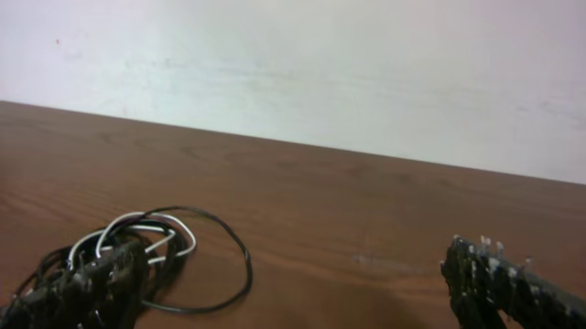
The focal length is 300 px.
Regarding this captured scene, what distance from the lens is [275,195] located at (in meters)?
0.47

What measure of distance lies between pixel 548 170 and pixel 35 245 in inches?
32.74

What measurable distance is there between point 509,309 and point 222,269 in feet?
1.04

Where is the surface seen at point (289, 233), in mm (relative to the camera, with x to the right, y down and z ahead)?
(0, 94, 398)

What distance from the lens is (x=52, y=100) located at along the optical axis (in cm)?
75.9

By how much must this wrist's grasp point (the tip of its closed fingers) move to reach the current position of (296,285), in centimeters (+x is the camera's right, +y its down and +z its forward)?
(0.7, 10.0, 23.1)

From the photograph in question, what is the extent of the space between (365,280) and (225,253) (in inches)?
6.60

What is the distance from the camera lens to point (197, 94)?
656 millimetres

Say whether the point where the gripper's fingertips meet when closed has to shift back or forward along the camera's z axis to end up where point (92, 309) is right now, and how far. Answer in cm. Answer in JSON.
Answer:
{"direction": "back", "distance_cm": 2.6}

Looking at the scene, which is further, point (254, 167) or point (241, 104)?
point (241, 104)

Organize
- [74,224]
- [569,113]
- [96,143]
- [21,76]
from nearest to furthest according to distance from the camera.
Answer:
[74,224], [569,113], [96,143], [21,76]

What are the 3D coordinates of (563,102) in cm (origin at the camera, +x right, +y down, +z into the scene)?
(47.0, -10.3, 50.6)

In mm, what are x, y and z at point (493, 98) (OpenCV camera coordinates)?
(365, -116, 527)

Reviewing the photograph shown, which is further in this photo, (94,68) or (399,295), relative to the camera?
(94,68)

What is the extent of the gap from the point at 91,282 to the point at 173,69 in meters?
0.65

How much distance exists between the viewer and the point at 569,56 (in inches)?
18.68

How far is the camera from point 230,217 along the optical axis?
420 millimetres

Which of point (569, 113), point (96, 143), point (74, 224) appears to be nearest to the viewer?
point (74, 224)

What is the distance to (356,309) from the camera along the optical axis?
0.30m

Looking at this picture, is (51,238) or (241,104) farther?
(241,104)

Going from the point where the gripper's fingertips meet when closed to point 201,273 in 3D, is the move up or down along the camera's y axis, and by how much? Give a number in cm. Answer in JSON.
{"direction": "down", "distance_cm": 9.0}

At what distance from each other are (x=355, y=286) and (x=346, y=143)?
0.35 m

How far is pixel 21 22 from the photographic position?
2.213ft

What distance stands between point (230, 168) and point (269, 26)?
27.7 centimetres

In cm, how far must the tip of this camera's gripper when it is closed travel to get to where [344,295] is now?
25.3

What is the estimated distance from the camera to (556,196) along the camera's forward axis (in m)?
0.51

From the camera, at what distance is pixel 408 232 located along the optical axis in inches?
16.17
